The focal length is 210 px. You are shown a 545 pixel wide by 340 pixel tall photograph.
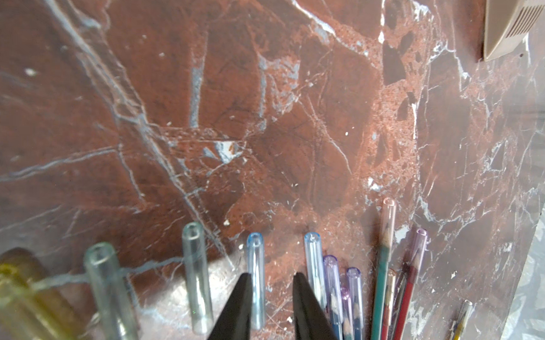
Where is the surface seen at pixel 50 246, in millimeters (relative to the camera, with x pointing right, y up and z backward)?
(-76, -24, -73)

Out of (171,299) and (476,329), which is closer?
(171,299)

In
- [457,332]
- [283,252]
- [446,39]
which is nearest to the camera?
[283,252]

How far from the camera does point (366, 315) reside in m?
0.183

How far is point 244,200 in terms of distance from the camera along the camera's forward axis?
0.106m

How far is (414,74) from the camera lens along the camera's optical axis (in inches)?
6.23

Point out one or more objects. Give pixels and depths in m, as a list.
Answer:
- loose caps [196, 279]: 0.100 m

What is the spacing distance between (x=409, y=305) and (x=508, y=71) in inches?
10.98

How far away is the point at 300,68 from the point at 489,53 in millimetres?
224

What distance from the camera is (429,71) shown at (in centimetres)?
16.8

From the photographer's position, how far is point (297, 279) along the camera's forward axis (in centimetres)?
8.9

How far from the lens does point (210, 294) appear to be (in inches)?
4.17

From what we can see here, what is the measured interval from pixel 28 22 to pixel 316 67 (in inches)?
4.31

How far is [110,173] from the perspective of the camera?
7.7 centimetres

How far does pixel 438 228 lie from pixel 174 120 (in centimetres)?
26.7

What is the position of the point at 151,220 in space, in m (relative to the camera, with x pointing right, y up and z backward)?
(-0.049, -0.019, -0.087)

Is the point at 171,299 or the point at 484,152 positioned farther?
the point at 484,152

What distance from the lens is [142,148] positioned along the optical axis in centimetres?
8.1
